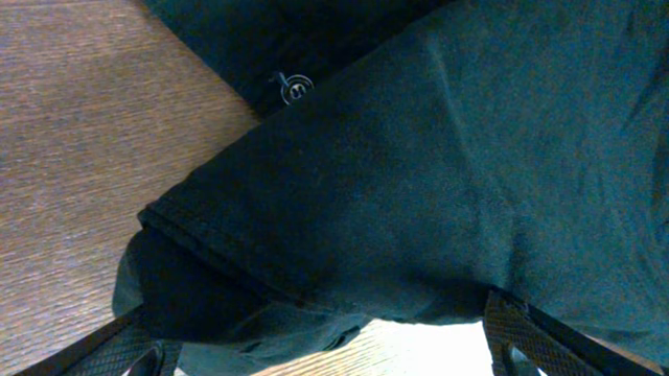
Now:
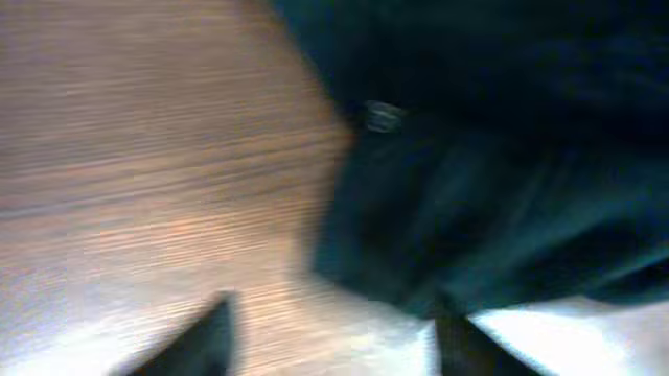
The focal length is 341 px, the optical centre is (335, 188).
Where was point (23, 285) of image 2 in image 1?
out of view
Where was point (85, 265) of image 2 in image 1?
out of view
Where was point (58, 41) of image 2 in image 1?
out of view
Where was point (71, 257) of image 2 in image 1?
out of view
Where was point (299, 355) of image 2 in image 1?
out of view
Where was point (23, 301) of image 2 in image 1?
out of view
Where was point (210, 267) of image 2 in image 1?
out of view
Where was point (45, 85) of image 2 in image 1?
out of view
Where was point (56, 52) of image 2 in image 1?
out of view
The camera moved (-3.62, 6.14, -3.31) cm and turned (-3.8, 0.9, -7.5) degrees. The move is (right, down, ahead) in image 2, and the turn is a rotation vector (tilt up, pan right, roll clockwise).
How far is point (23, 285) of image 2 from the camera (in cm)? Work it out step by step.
In image 1: out of view, so can't triangulate
Depth ≈ 16.2 cm
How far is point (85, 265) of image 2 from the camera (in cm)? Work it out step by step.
In image 1: out of view, so can't triangulate
Depth ≈ 16.8 cm
